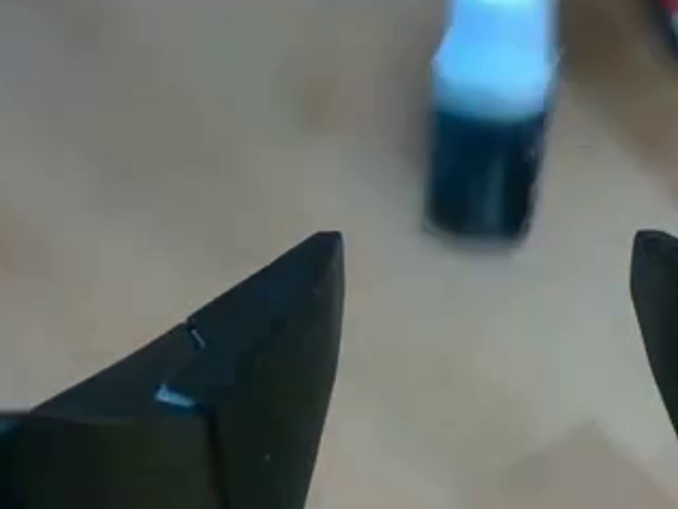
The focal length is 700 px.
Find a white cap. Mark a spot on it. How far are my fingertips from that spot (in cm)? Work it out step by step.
Where the fingertips would meet: at (507, 272), depth ≈ 10.9 cm
White cap: at (499, 43), depth ≈ 10.2 cm
Ahead = object depth − fingertip depth = 10.2 − 10.9 = -0.7 cm
Right of the fingertips ≈ -0.2 cm
Down from the fingertips ≈ -3.5 cm
Total distance = √(ahead² + right² + down²) = √((-0.7)² + (-0.2)² + (-3.5)²) = 3.6 cm
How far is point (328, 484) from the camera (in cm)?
15.8
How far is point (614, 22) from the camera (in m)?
0.115
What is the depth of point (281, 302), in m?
0.080
